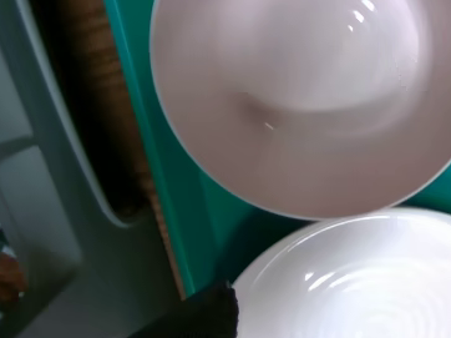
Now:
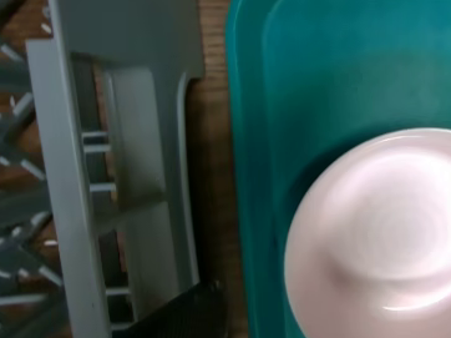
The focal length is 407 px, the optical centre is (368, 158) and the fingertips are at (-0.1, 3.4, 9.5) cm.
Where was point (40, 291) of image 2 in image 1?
out of view
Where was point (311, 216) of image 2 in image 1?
[200, 36]
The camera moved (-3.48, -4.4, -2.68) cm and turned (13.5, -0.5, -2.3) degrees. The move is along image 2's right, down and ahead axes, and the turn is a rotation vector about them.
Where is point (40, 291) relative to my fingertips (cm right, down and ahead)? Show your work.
In image 1: out of view, so can't triangulate
Estimated depth ≈ 19.7 cm
Right of the camera ≈ -16.1 cm
Down from the camera ≈ 6.5 cm
From the fingertips = (right, down, depth) - fingertips = (-16.1, 6.5, 19.7) - (-0.1, 3.4, 9.5) = (-16.0, 3.1, 10.2) cm
Between the fingers? no
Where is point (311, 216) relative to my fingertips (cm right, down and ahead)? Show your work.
In image 1: (200, 36)
Lens distortion: small
Corrected for the turn = (200, 36) rotated by (-13.5, 0.5, 2.3) degrees = (214, 129)
Shift in x = 214 - 311 = -97 px
Pixels from centre = 214 - 368 = -154 px
Depth = (focal length * move right - pixels from centre * move ahead) / shift = (407 * (-3.48) - (-154) * (-2.68)) / (-97) = (-1416.36 - 412.72) / (-97) = -1829.08 / (-97) = 18.9 cm
Right of the camera = (x - centre x) * depth / focal length = (311 - 368) * 18.9 / 407 = -2.6 cm
Down from the camera = (y - centre y) * depth / focal length = (216 - 158) * 18.9 / 407 = 2.7 cm
From the fingertips = (right, down, depth) - fingertips = (-2.6, 2.7, 18.9) - (-0.1, 3.4, 9.5) = (-2.5, -0.7, 9.4) cm
Between the fingers? no
